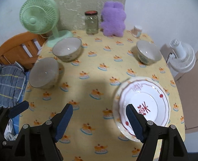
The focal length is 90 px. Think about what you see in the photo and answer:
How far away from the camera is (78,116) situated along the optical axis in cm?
24.9

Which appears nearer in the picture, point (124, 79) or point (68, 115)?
point (68, 115)

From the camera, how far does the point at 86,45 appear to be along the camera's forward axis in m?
0.413

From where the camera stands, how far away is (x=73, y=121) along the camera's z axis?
0.240 metres

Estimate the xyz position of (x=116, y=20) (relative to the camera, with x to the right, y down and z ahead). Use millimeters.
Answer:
(95, -317, 377)

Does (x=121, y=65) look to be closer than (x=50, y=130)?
No

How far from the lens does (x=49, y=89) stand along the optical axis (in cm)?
29.2

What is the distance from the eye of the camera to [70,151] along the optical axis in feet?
0.620

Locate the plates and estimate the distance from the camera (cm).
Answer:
(146, 98), 25.0 cm

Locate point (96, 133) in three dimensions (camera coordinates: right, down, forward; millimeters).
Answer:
(-7, 157, 222)

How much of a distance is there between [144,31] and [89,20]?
0.414 meters

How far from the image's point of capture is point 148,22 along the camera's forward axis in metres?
0.437

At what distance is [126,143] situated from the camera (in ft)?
0.669

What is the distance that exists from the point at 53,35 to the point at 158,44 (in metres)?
0.829

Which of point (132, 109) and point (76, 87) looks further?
point (76, 87)

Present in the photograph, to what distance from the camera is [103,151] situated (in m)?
0.193

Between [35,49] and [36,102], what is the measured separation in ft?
1.832

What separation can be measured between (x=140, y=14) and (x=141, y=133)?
63.3 centimetres
